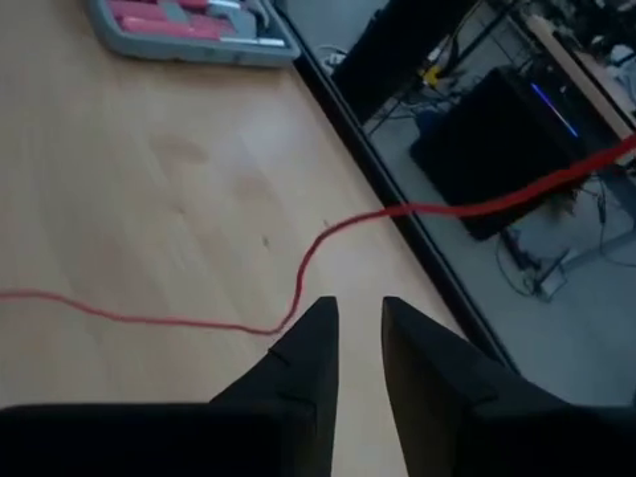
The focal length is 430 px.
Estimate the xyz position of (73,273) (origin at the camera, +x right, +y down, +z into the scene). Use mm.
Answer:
(-138, 20, 242)

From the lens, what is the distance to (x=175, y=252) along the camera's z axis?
0.938 feet

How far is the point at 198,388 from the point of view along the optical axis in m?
0.249

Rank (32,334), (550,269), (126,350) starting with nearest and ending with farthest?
(32,334), (126,350), (550,269)

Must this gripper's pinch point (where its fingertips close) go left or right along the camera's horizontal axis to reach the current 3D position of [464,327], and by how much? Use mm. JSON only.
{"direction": "right", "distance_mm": 132}

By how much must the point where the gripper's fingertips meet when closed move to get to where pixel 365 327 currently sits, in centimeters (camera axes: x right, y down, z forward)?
(2.8, 5.4, 24.1)

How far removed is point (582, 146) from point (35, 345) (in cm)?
224.4

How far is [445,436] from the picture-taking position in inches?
2.52

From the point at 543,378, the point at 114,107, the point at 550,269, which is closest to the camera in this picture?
the point at 114,107

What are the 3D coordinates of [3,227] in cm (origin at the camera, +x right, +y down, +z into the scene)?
(-17.2, -0.6, 23.4)

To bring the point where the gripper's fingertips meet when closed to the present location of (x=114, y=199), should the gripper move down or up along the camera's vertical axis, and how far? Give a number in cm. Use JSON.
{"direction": "up", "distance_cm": 4.5}

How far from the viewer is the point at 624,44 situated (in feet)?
7.368

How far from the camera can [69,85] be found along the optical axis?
30.3cm

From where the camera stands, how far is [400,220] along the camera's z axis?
17.39 inches

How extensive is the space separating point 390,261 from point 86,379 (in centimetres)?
27.2

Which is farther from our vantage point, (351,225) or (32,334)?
(351,225)

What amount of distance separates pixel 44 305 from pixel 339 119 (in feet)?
1.091

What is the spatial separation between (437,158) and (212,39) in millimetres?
1862

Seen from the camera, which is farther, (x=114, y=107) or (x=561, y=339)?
(x=561, y=339)

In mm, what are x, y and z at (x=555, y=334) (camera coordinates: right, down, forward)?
(1174, 475, 2104)

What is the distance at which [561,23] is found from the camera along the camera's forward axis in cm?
212.8

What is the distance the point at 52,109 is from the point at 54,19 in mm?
92

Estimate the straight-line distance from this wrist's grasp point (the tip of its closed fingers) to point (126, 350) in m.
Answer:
0.180

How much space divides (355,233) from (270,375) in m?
0.341

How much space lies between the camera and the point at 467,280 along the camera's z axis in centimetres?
190.8

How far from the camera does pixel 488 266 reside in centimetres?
206.5

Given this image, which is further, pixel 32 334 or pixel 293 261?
pixel 293 261
